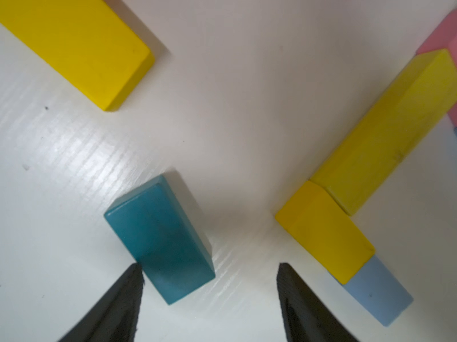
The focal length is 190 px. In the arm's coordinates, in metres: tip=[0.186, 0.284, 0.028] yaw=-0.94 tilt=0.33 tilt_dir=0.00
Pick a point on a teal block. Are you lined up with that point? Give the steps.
Teal block: pixel (160, 236)
Spot straight below the gripper: (204, 270)
Gap right in the picture ≈ -0.022 m
Gap up in the picture ≈ 0.020 m
Picture right, in the arm's axes = (cos(yaw), sin(yaw)) = (cos(-0.94), sin(-0.94)) = (0.590, -0.808)
Picture up, in the arm's axes = (-sin(yaw), cos(yaw)) = (0.808, 0.590)
Move = gap right × picture right + gap up × picture up = -0.022 × (0.590, -0.808) + 0.020 × (0.808, 0.590) = (0.003, 0.030) m
Target = tip + move = (0.186, 0.284) + (0.003, 0.030) = (0.189, 0.314) m
Length of the move = √(0.003² + 0.030²) = 0.030 m
Lined up (within 0.02 m)? 0.030 ≥ 0.02, so no
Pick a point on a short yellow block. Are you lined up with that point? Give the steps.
Short yellow block: pixel (323, 234)
Spot straight below the gripper: (204, 270)
Gap right in the picture ≈ 0.069 m
Gap up in the picture ≈ 0.014 m
Picture right, in the arm's axes = (cos(yaw), sin(yaw)) = (cos(-0.94), sin(-0.94)) = (0.590, -0.808)
Picture up, in the arm's axes = (-sin(yaw), cos(yaw)) = (0.808, 0.590)
Move = gap right × picture right + gap up × picture up = 0.069 × (0.590, -0.808) + 0.014 × (0.808, 0.590) = (0.052, -0.047) m
Target = tip + move = (0.186, 0.284) + (0.052, -0.047) = (0.238, 0.237) m
Length of the move = √(0.052² + (-0.047)²) = 0.070 m
Lined up (within 0.02 m)? 0.070 ≥ 0.02, so no
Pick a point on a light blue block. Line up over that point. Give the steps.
Light blue block: pixel (376, 293)
Spot straight below the gripper: (204, 270)
Gap right in the picture ≈ 0.120 m
Gap up in the picture ≈ -0.033 m
Picture right, in the arm's axes = (cos(yaw), sin(yaw)) = (cos(-0.94), sin(-0.94)) = (0.590, -0.808)
Picture up, in the arm's axes = (-sin(yaw), cos(yaw)) = (0.808, 0.590)
Move = gap right × picture right + gap up × picture up = 0.120 × (0.590, -0.808) + (-0.033) × (0.808, 0.590) = (0.044, -0.116) m
Target = tip + move = (0.186, 0.284) + (0.044, -0.116) = (0.230, 0.168) m
Length of the move = √(0.044² + (-0.116)²) = 0.124 m
Lined up before moving (within 0.02 m)? 0.124 ≥ 0.02, so no
